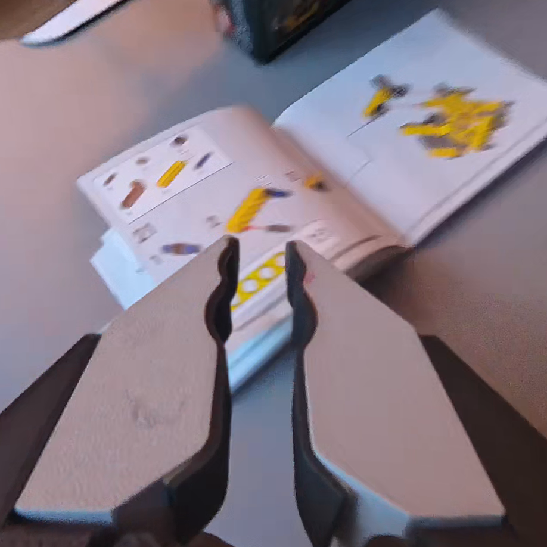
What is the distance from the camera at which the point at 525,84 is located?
0.842 ft

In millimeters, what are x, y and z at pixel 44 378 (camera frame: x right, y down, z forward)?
(-40, 19, 83)

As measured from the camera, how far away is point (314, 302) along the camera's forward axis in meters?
0.103

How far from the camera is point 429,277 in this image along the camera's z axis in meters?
0.220

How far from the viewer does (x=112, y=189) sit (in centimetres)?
23.6

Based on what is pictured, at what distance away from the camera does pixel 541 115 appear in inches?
9.76

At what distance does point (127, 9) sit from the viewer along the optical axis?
31.3cm

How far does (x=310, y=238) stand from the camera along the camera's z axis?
0.208 metres

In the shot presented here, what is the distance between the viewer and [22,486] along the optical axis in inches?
2.59

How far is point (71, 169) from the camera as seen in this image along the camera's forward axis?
265mm
